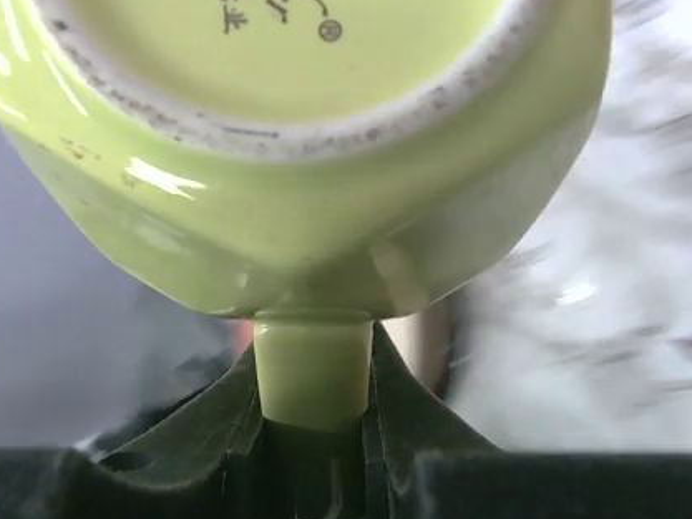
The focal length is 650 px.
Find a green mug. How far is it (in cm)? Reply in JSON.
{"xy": [301, 77], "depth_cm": 7.1}
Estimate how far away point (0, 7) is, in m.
0.07
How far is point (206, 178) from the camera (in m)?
0.07
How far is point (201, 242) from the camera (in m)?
0.08
